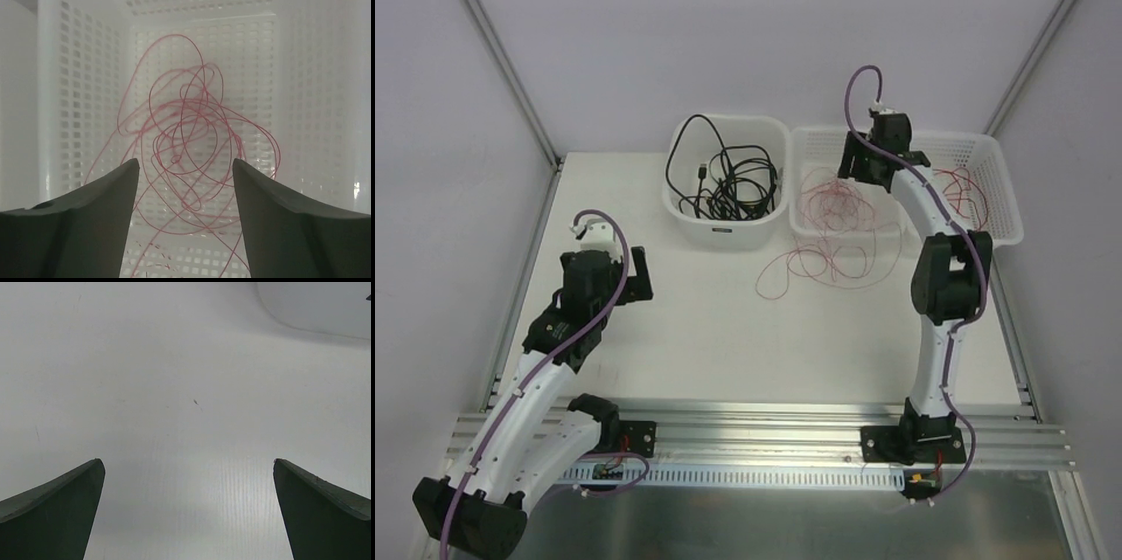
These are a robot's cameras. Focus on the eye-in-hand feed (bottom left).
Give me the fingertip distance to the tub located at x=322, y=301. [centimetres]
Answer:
24.4 centimetres.
